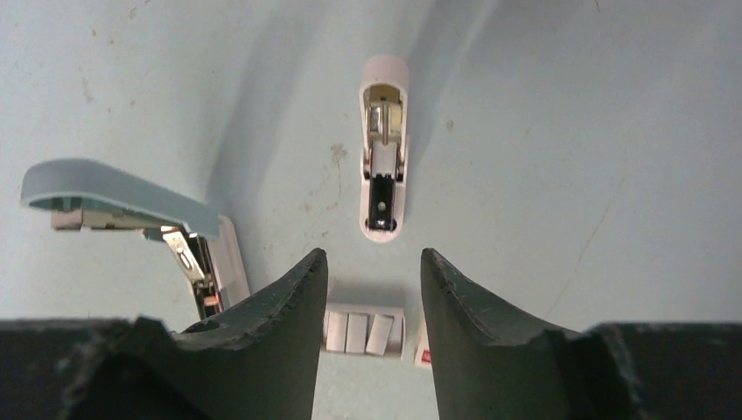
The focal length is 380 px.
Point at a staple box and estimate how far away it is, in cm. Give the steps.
Location: (363, 331)
Opposite edges: (362, 355), (367, 305)
Size in pixels = √((367 - 362)² + (355 - 305)²) = 50 px
Physical size ≈ 3.2 cm
Distance = focal length × physical size / size in pixels = 380 × 3.2 / 50 = 24.3 cm
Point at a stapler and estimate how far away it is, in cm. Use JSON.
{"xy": [114, 197], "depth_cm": 15.0}
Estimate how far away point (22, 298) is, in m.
0.268
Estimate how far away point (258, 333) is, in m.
0.070
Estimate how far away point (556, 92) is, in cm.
22.3
